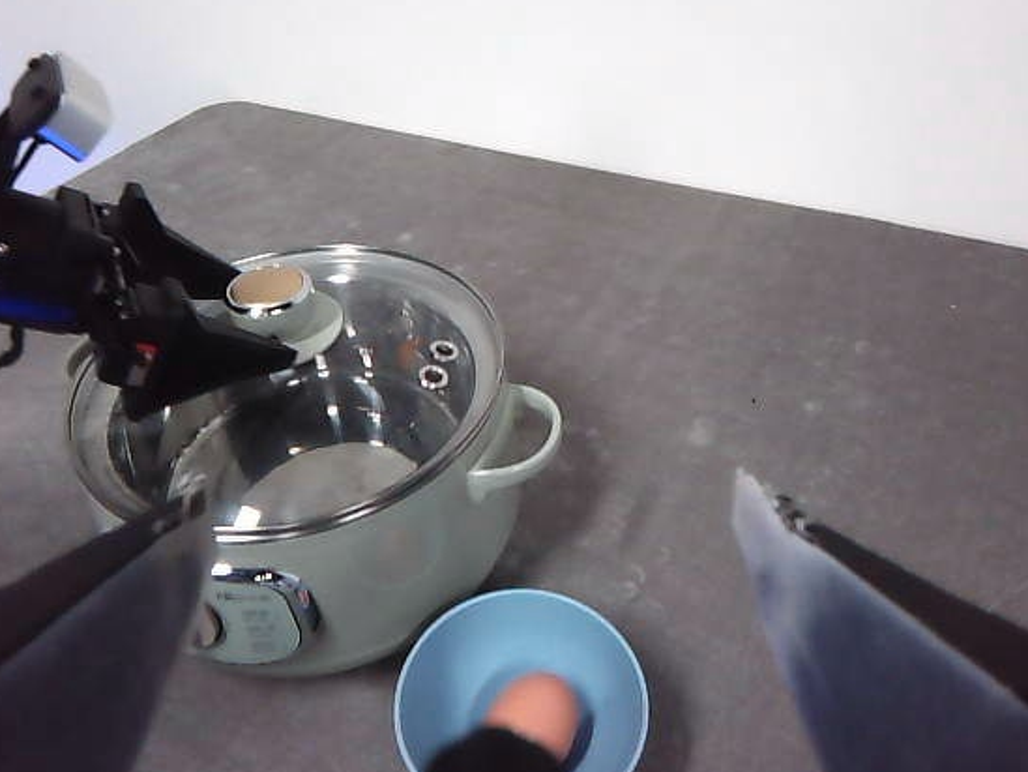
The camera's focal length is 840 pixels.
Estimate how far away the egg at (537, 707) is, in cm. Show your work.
Real size ≈ 3.8 cm
Edges: (504, 692), (577, 726)
Size in pixels = √((577 − 504)² + (726 − 692)²) = 81 px
Depth = focal length × real size ÷ size in pixels = 840 × 3.8 ÷ 81 = 39.4 cm
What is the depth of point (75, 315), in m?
0.374
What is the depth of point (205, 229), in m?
0.851
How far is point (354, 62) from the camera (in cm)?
97.0
